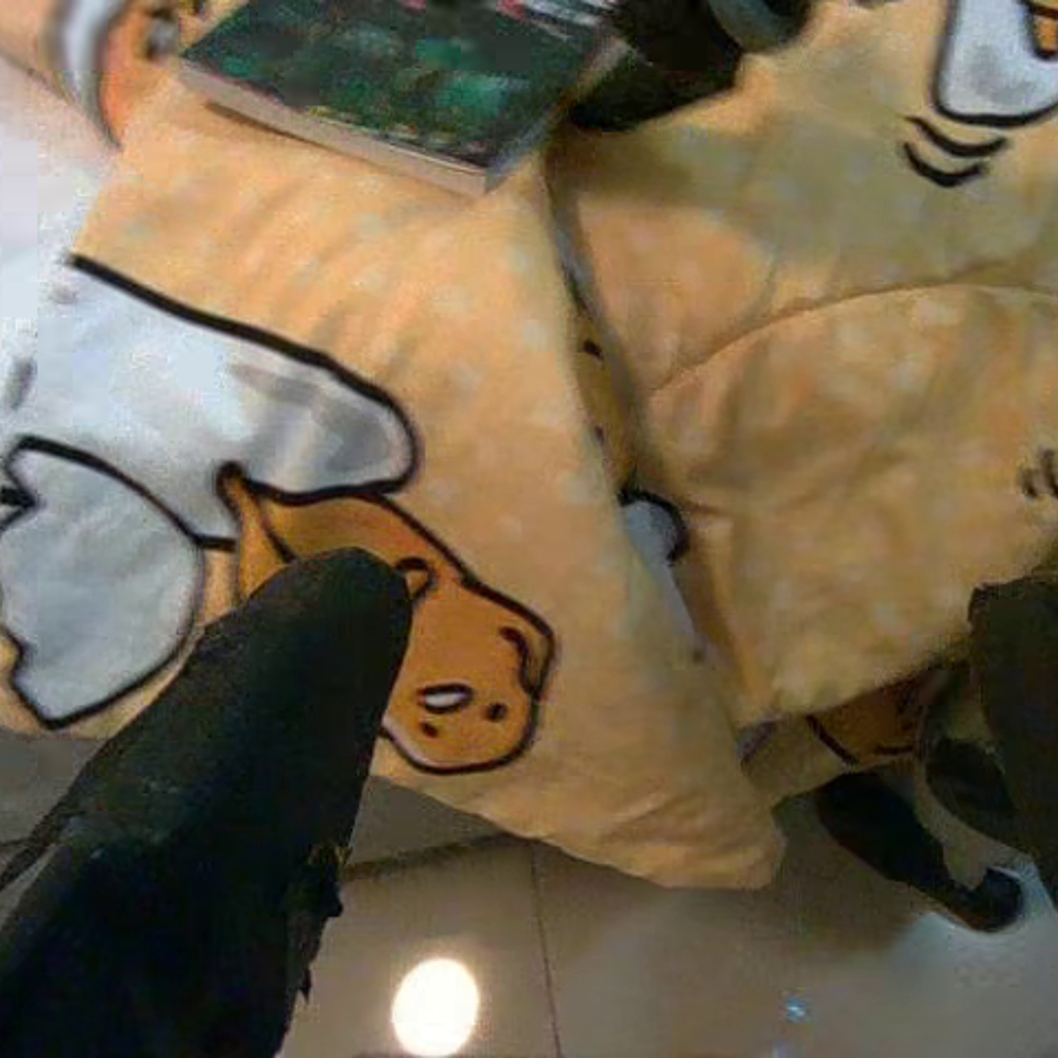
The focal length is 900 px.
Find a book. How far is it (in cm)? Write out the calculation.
Pixel: (437, 89)
Edge pixels: (208, 96), (574, 96)
Span in the image = 574 - 208 = 366 px
Physical span ≈ 13.9 cm
Distance from the camera = focal length × physical span / span in the image = 900 × 13.9 / 366 = 34.2 cm
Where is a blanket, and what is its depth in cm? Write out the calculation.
Pixel: (693, 417)
Edge pixels: (653, 124), (653, 876)
Span in the image = 876 - 124 = 752 px
Physical span ≈ 31.7 cm
Distance from the camera = focal length × physical span / span in the image = 900 × 31.7 / 752 = 37.9 cm
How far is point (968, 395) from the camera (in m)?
0.375
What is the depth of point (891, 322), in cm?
35.9
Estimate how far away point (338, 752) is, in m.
0.082
